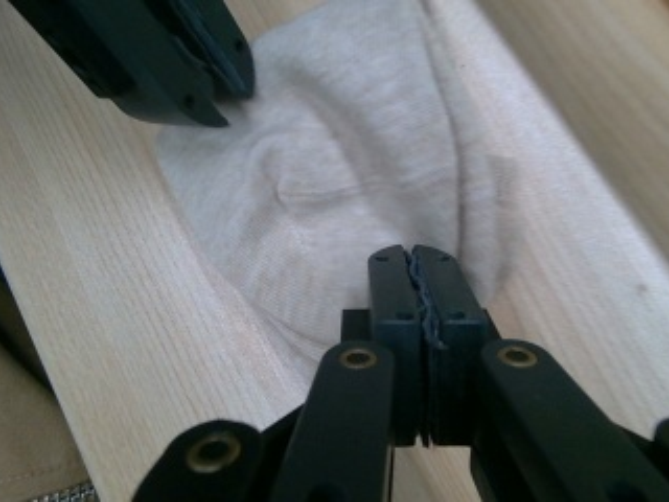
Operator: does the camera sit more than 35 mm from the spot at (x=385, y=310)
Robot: yes
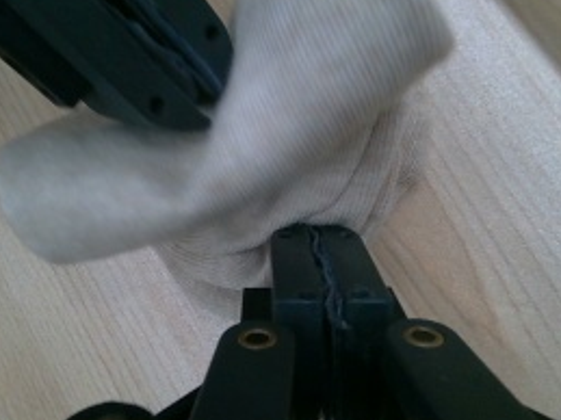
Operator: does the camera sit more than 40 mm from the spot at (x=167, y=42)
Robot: yes
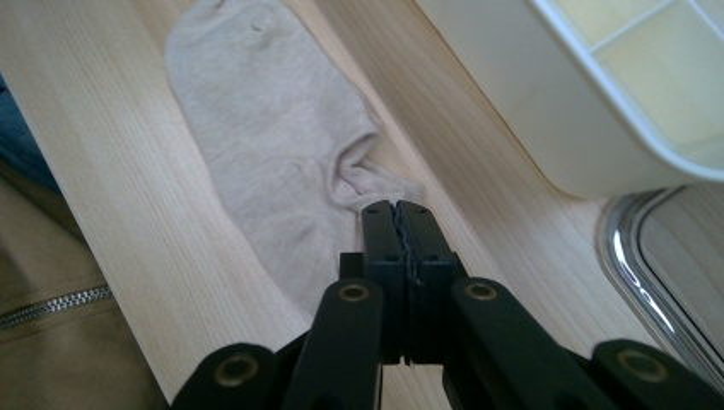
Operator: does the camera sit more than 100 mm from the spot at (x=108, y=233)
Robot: yes
